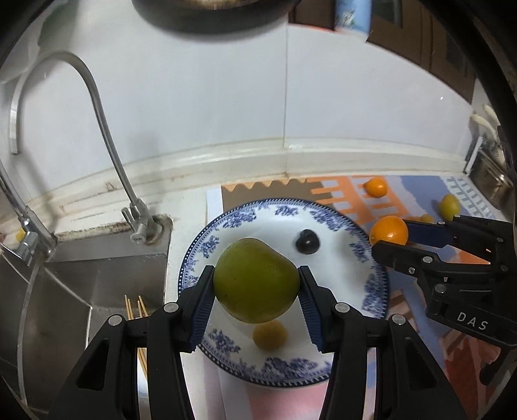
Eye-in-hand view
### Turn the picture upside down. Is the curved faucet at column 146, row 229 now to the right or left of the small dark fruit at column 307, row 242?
right

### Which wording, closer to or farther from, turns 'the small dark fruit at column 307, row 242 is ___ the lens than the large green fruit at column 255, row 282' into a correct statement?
farther from

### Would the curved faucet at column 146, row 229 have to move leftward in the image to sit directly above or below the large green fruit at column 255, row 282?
no

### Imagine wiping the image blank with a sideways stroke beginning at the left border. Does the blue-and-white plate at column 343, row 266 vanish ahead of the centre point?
no

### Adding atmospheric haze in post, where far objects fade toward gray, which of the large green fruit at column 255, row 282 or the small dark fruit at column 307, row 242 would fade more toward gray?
the small dark fruit

